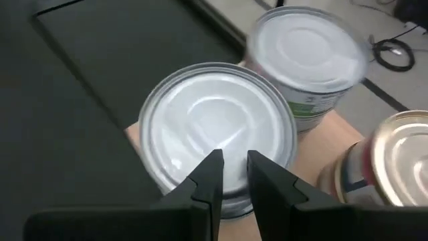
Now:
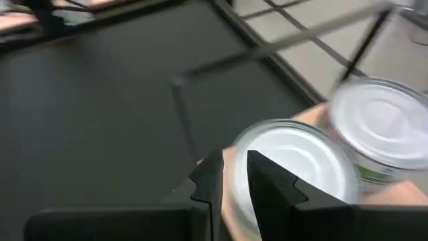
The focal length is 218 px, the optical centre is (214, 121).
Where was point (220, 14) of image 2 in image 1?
out of view
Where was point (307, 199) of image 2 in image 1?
on the gripper
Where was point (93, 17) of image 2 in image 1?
out of view
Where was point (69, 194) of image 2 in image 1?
out of view
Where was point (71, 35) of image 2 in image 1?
out of view
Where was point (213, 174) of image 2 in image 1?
on the gripper
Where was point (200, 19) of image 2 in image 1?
out of view
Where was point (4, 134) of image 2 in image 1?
out of view
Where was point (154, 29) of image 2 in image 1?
out of view
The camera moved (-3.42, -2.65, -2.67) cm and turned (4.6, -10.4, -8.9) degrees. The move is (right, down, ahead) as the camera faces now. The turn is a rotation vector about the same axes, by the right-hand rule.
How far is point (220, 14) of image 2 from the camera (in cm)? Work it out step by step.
Same point in image 1: out of view, so can't triangulate
Estimated depth ≈ 50.5 cm
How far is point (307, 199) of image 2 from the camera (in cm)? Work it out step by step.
Same point in image 1: it moves with the camera, so can't triangulate
Estimated depth ≈ 6.1 cm
